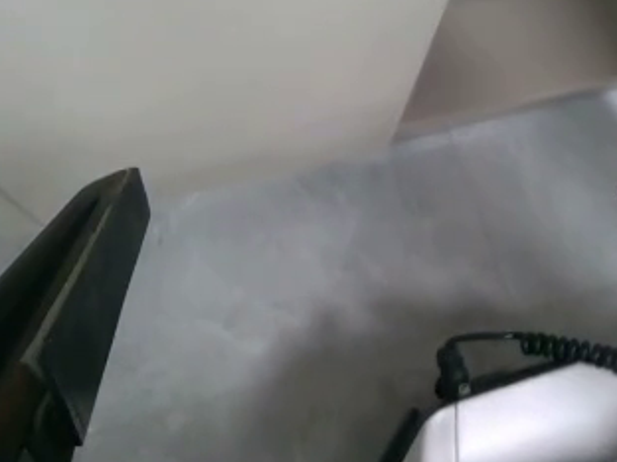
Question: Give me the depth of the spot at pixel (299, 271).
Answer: 31.5 in

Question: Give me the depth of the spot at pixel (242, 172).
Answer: 28.8 in

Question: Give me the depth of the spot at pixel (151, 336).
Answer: 30.3 in

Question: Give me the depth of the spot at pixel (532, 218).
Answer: 33.3 in

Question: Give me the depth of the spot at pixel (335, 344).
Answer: 31.0 in

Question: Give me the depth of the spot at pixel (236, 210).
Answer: 31.9 in

